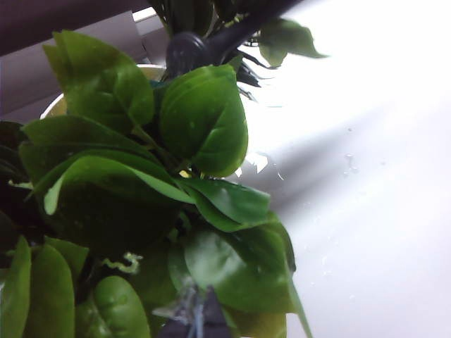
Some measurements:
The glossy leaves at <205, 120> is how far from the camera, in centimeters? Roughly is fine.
15

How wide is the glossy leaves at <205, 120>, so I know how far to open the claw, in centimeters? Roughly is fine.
4

